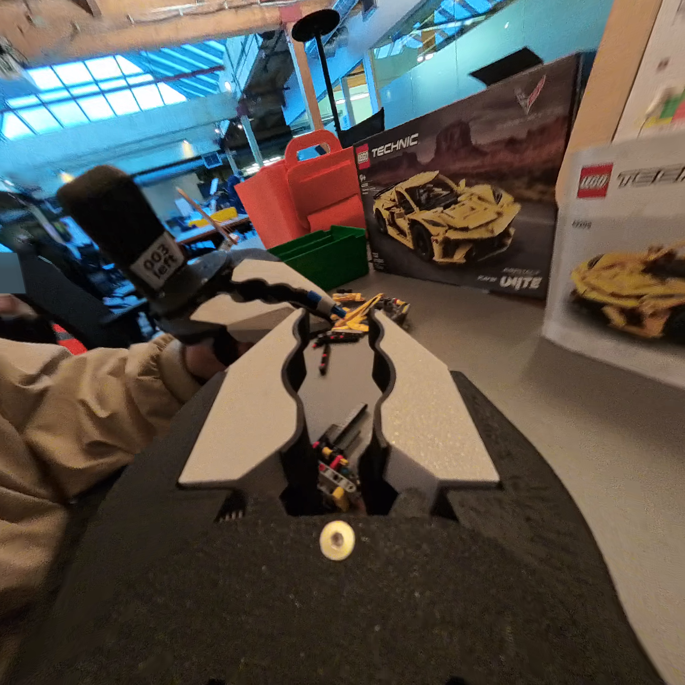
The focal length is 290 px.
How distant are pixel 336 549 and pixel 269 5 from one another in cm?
596.7

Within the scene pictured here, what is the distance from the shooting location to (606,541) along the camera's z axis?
17.5 centimetres

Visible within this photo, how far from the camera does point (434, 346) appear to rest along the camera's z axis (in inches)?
15.19

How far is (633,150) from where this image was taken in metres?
0.21

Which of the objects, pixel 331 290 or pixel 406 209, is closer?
pixel 406 209

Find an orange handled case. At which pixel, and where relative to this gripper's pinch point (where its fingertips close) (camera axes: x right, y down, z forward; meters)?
(307,189), offset (-0.091, -0.391, 0.609)

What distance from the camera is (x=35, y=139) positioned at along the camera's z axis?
14.655 feet

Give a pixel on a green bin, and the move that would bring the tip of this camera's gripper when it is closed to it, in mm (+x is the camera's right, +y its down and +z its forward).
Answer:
[326, 252], offset (-34, -179, 468)

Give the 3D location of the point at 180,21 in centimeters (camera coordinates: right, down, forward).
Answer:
(-202.5, -400.3, 358.9)

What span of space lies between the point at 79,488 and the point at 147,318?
1071 mm

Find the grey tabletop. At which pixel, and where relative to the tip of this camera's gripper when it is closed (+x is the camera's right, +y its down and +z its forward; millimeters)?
[482, 370], offset (158, 47, 171)

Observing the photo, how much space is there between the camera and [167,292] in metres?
0.23

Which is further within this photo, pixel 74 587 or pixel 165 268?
pixel 165 268

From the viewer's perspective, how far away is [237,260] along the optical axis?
230 mm

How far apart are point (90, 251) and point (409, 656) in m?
5.00

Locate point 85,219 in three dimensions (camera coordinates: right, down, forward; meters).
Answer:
(-0.157, -0.075, 0.175)

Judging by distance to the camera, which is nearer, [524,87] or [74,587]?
[74,587]

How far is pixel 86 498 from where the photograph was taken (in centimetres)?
29.7

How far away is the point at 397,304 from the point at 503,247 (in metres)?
0.17

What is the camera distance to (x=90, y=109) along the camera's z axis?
4.61 metres
